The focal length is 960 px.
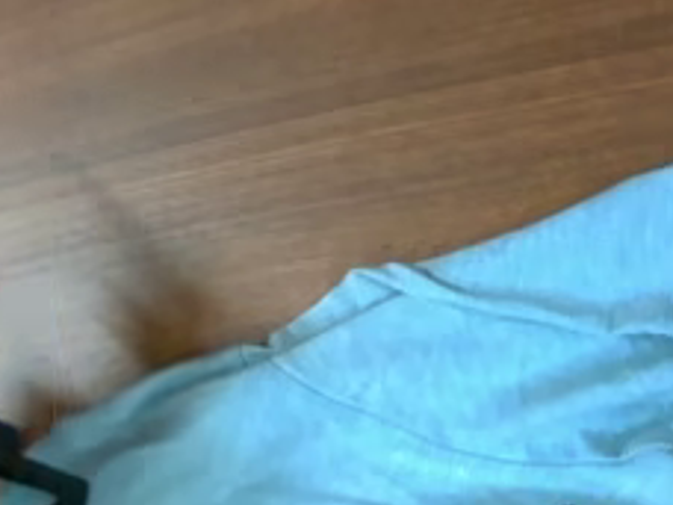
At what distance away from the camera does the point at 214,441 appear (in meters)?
0.430

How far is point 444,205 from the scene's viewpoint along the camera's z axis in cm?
41.2

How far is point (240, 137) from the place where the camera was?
450 mm

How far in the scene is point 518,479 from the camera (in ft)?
1.265

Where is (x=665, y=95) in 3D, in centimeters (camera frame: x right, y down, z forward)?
(12.8, -6.2, 38.9)

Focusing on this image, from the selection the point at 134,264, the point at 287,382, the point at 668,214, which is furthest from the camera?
the point at 134,264

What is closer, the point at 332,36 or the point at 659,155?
the point at 659,155

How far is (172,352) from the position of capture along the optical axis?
1.458ft

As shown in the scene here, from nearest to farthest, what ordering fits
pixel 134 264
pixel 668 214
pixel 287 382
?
1. pixel 668 214
2. pixel 287 382
3. pixel 134 264

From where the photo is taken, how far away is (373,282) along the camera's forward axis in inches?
16.41

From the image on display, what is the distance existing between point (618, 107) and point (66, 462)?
295 millimetres

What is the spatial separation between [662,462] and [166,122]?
264 mm

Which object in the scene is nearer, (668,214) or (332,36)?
(668,214)

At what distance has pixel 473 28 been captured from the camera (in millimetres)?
419

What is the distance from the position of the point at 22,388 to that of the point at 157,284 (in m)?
0.091

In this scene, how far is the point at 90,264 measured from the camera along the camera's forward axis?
18.39 inches

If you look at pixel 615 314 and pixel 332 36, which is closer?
pixel 615 314

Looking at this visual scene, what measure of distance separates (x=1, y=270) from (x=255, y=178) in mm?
149

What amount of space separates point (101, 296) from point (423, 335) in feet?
0.528

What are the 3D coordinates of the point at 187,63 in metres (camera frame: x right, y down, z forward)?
(-0.075, -0.094, 0.466)

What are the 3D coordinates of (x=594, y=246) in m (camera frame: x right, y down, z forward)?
(0.100, -0.003, 0.389)

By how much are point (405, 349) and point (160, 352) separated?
0.386 ft

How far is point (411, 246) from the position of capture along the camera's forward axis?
1.360 ft
